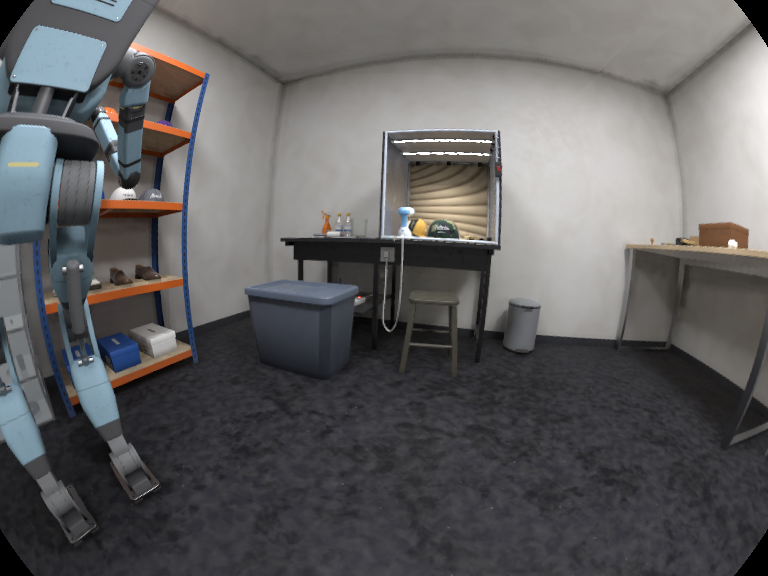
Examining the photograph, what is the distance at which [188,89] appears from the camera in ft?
3.738

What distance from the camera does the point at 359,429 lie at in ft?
3.221

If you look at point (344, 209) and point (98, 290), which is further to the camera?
point (344, 209)

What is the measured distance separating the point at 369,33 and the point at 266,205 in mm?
1885

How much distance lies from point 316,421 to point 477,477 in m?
0.661

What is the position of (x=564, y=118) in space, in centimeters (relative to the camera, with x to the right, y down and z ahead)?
(148.9, -139.8, 160.1)

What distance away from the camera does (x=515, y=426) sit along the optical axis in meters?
0.965

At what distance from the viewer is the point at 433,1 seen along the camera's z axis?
111.7 cm

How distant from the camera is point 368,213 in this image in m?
2.230

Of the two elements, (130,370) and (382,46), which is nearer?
(130,370)

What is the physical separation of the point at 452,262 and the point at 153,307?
6.521 feet

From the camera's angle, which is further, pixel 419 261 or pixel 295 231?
pixel 295 231

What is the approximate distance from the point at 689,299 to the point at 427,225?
247.9 cm

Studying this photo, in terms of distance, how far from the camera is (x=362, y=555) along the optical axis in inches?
17.24

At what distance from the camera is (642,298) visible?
5.256 ft

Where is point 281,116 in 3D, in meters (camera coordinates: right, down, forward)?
(-1.079, -1.805, 2.345)

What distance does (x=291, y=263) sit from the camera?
253.1 centimetres

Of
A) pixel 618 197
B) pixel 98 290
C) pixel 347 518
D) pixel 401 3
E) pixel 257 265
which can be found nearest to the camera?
pixel 347 518

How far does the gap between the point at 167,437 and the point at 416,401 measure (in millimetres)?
1108

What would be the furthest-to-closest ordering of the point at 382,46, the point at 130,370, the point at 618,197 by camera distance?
the point at 382,46
the point at 618,197
the point at 130,370

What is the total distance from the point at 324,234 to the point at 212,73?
5.764 ft

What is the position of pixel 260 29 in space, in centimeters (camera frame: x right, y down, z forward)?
(-98.7, -206.5, 131.8)

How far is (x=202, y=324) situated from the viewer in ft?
6.075
